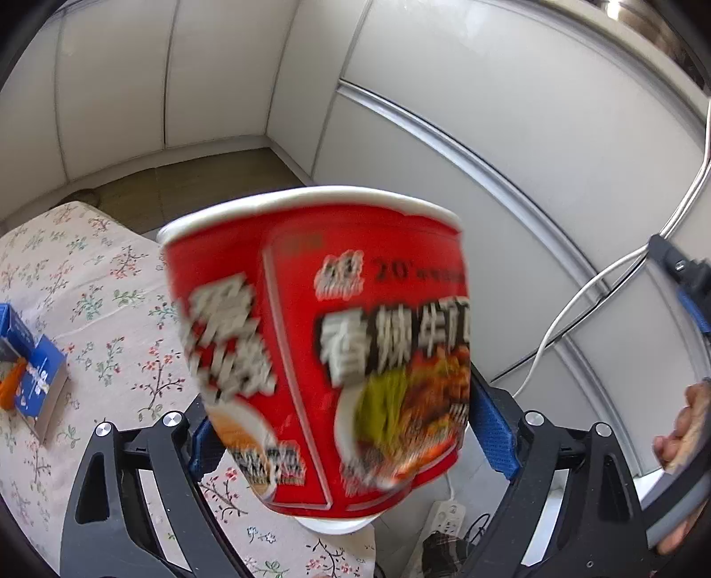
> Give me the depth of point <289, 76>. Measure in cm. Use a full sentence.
The camera sees point <289, 76> at a depth of 67.9 centimetres.
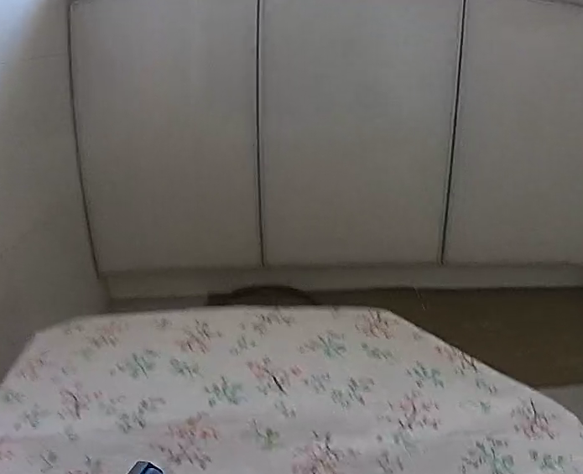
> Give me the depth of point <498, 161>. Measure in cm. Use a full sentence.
The camera sees point <498, 161> at a depth of 104.3 centimetres.
